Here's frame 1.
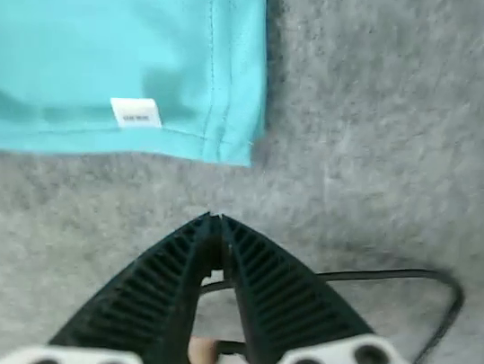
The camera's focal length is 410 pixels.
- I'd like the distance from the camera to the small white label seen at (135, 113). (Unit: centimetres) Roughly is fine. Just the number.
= 15
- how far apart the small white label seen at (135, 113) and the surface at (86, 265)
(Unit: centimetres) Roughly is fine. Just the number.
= 9
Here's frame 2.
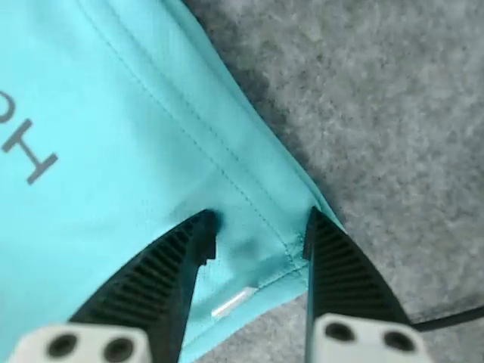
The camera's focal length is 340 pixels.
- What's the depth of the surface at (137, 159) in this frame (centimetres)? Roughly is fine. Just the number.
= 12
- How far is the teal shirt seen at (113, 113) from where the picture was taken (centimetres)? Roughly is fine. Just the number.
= 12
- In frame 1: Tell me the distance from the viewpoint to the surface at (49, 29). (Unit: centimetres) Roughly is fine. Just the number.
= 14
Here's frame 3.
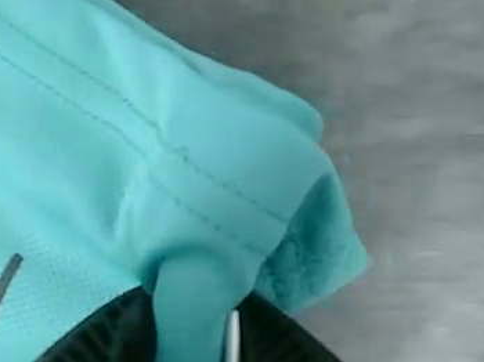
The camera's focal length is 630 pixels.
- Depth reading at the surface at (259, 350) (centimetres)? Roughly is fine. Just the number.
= 11
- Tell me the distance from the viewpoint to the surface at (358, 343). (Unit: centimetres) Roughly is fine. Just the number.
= 17
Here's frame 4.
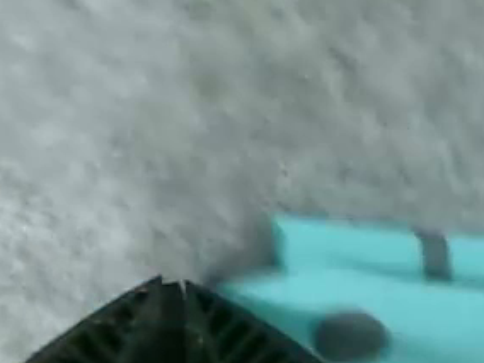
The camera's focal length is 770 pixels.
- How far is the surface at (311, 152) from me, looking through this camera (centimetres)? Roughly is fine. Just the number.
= 12
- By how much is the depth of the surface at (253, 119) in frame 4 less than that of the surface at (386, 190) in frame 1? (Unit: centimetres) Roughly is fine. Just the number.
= 5
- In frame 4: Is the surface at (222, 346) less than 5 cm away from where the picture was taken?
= no
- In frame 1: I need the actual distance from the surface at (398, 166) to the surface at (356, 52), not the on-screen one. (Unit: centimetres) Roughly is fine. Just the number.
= 5
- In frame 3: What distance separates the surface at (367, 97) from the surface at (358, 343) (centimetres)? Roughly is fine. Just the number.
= 7
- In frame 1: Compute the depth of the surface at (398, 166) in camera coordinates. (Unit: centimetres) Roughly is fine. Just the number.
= 17
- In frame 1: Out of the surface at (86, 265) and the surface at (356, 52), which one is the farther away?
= surface at (86, 265)
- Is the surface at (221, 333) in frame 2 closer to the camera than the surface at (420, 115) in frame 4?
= no
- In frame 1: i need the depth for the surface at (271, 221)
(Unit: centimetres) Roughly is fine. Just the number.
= 18
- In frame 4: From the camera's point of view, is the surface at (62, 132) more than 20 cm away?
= no
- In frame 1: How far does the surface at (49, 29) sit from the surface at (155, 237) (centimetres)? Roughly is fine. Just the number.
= 10
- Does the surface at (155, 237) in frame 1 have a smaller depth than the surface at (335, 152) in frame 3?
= no
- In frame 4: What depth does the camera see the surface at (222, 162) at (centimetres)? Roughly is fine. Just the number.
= 12
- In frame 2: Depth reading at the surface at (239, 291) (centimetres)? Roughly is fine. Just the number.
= 14
